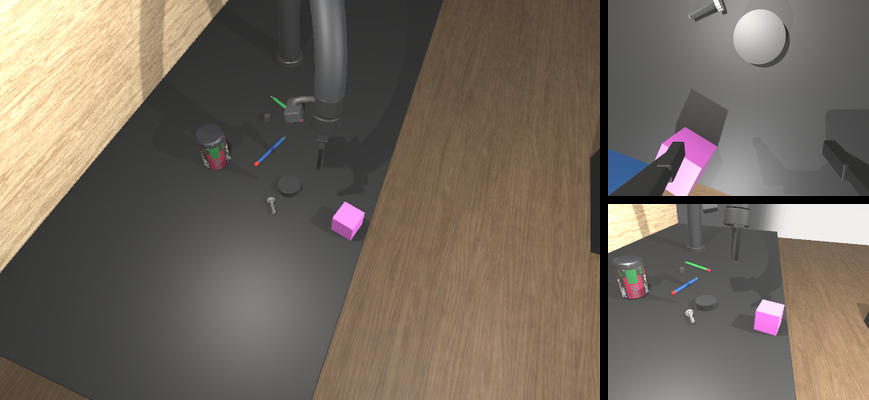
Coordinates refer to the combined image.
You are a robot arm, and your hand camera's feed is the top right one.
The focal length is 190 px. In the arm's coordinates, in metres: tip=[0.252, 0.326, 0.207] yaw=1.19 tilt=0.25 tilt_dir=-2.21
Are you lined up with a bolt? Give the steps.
Bolt: at (707, 9)
Spot straight below the gripper: (769, 101)
Error right in the picture ≈ -0.074 m
Error up in the picture ≈ 0.112 m
Picture right, in the arm's axes = (cos(yaw), sin(yaw)) = (cos(1.19), sin(1.19)) = (0.372, 0.928)
Picture up, in the arm's axes = (-sin(yaw), cos(yaw)) = (-0.928, 0.372)
Move = error right × picture right + error up × picture up = -0.074 × (0.372, 0.928) + 0.112 × (-0.928, 0.372) = (-0.131, -0.027) m
Target = tip + move = (0.252, 0.326) + (-0.131, -0.027) = (0.121, 0.299) m
Distance to move = √((-0.131)² + (-0.027)²) = 0.134 m
Lined up (within 0.02 m)? 0.134 ≥ 0.02, so no
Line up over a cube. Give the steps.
Cube: at (691, 161)
Spot straight below the gripper: (769, 101)
Error right in the picture ≈ -0.085 m
Error up in the picture ≈ -0.062 m
Picture right, in the arm's axes = (cos(yaw), sin(yaw)) = (cos(1.19), sin(1.19)) = (0.372, 0.928)
Picture up, in the arm's axes = (-sin(yaw), cos(yaw)) = (-0.928, 0.372)
Move = error right × picture right + error up × picture up = -0.085 × (0.372, 0.928) + (-0.062) × (-0.928, 0.372) = (0.026, -0.102) m
Target = tip + move = (0.252, 0.326) + (0.026, -0.102) = (0.278, 0.224) m
Distance to move = √(0.026² + (-0.102)²) = 0.105 m
Lined up before the move (within 0.02 m)? 0.105 ≥ 0.02, so no
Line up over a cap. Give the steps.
Cap: at (759, 36)
Spot straight below the gripper: (769, 101)
Error right in the picture ≈ -0.012 m
Error up in the picture ≈ 0.077 m
Picture right, in the arm's axes = (cos(yaw), sin(yaw)) = (cos(1.19), sin(1.19)) = (0.372, 0.928)
Picture up, in the arm's axes = (-sin(yaw), cos(yaw)) = (-0.928, 0.372)
Move = error right × picture right + error up × picture up = -0.012 × (0.372, 0.928) + 0.077 × (-0.928, 0.372) = (-0.076, 0.018) m
Target = tip + move = (0.252, 0.326) + (-0.076, 0.018) = (0.176, 0.344) m
Distance to move = √((-0.076)² + 0.018²) = 0.078 m
Lined up before the move (within 0.02 m)? 0.078 ≥ 0.02, so no
